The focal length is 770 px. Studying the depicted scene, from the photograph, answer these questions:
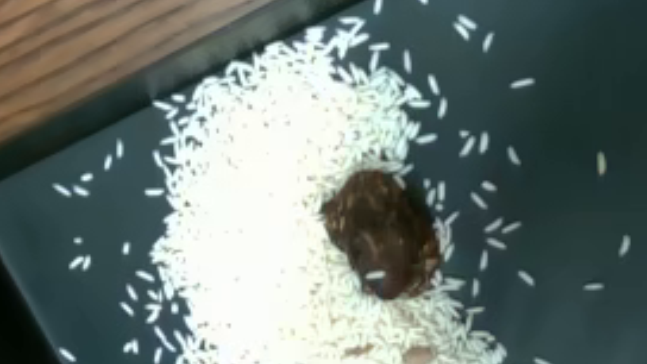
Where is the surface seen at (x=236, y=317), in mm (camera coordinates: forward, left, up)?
(271, 31, -48)

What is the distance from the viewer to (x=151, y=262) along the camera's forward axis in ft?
0.891

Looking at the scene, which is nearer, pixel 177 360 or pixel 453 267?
pixel 453 267

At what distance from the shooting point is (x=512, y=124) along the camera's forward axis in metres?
0.241

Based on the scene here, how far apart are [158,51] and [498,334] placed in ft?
0.481

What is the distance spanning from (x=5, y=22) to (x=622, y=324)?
0.748ft

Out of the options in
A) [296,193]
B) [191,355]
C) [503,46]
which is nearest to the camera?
[503,46]

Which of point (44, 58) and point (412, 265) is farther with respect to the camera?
point (44, 58)

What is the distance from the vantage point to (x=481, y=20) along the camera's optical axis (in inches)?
9.23

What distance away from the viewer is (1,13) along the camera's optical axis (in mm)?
261

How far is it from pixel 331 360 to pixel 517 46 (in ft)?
0.395

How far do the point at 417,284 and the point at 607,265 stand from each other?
0.193 feet

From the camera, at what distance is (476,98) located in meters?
0.240

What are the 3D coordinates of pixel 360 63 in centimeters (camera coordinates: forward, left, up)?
(24.2, -1.1, 3.6)

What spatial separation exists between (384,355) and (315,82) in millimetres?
96

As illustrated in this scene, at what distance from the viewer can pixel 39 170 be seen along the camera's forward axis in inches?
10.62

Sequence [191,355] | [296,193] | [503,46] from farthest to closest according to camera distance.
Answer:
[191,355]
[296,193]
[503,46]

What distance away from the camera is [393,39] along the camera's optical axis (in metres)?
0.239

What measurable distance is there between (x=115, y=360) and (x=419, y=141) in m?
0.141

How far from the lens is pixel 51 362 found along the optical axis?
28.8 centimetres

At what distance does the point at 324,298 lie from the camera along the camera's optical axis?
263 millimetres

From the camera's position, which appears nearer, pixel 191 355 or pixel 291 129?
pixel 291 129

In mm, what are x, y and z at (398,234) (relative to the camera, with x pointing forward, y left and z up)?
(237, -22, -16)
